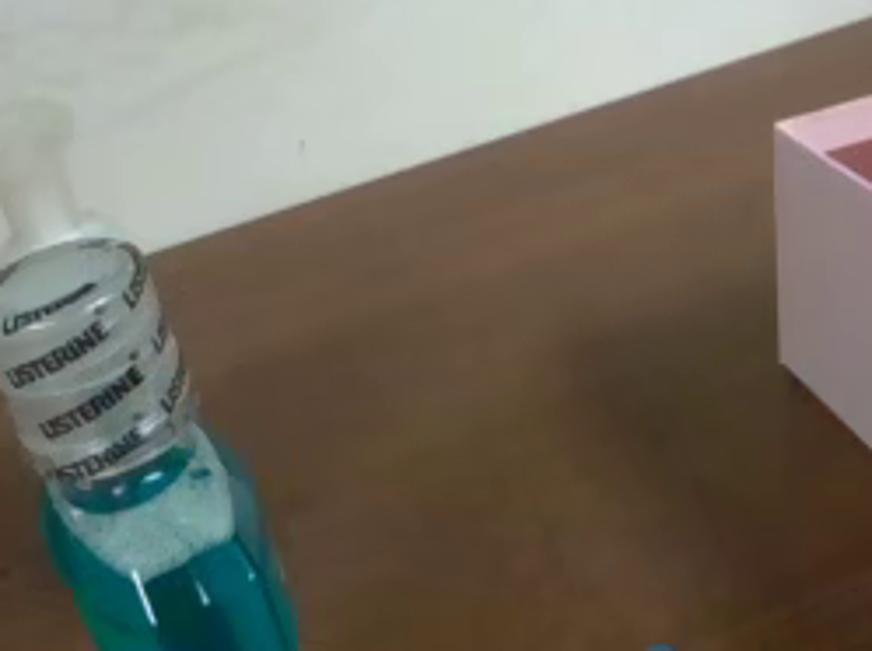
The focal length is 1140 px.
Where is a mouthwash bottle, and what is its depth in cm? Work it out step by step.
Position in the image: (180, 638)
Opposite edges: (65, 576), (256, 507)
Apparent size = sqrt((256 - 65)^2 + (576 - 507)^2) = 203 px
True size ≈ 3.7 cm
Distance from the camera = focal length * true size / apparent size = 1140 * 3.7 / 203 = 20.8 cm
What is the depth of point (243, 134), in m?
0.620
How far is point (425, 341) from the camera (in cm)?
48.2
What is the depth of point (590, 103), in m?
0.660
